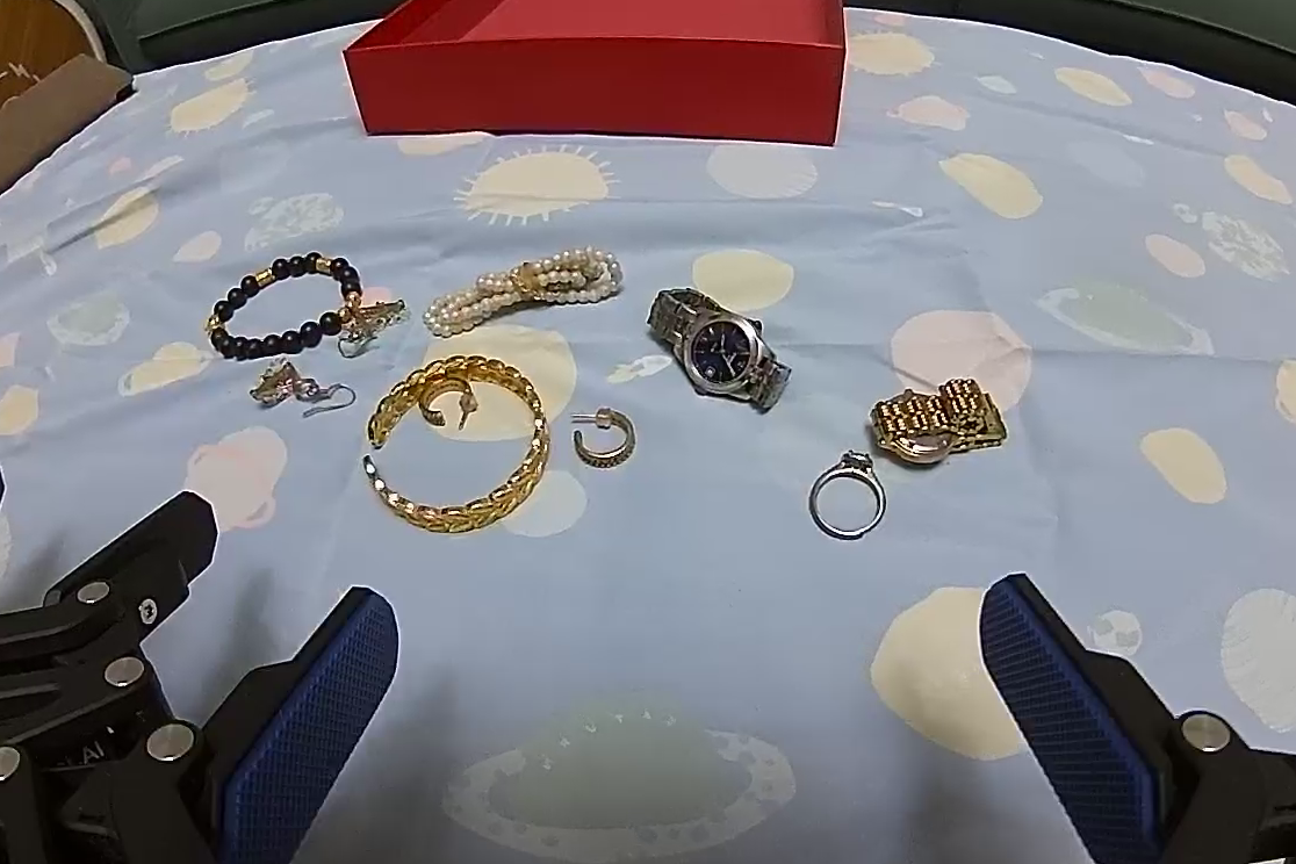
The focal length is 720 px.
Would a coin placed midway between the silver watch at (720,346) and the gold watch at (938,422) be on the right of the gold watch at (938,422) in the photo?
no

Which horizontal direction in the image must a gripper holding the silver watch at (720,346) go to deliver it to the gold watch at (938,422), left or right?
right

